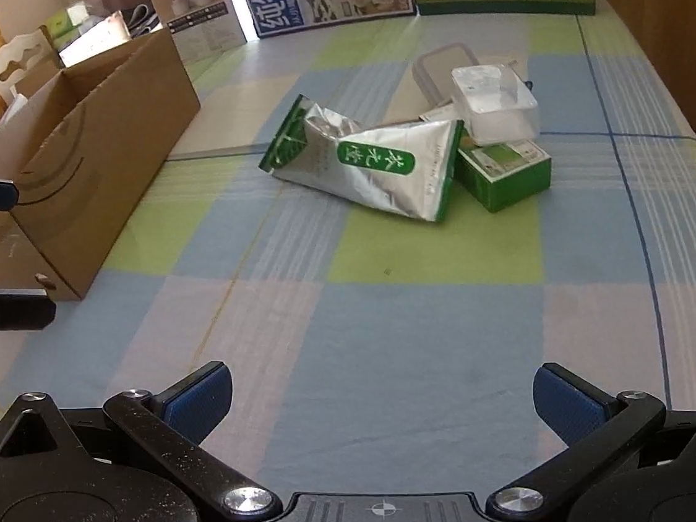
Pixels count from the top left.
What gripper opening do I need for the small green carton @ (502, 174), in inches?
3.0in

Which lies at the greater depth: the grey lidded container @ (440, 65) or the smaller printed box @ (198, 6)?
the smaller printed box

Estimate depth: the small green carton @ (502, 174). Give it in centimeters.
31.8cm

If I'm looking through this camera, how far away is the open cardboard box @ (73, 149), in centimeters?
35.2cm

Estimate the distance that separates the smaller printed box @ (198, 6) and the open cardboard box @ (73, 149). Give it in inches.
17.4in

